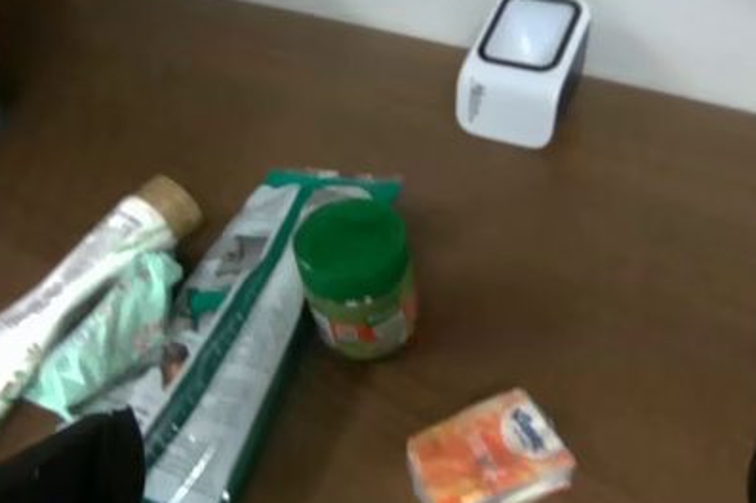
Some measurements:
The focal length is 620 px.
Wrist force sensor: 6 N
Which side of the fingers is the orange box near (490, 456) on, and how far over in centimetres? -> right by 3.0
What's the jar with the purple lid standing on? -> The lid is green; it's on a brown surface.
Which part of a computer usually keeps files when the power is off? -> The storage drive, such as an SSD.
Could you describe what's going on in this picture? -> Several household items are spread over a dark brown surface next to a pale wall. There's a jar with a green lid, a small orange packet, some packages and a tube-like item on the left, and a white device near the wall. Dark shapes, probably parts of the gripper, show at the lower left and right edges.
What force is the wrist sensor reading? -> The wrist sensor is reading 6 N.
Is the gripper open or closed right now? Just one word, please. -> Open
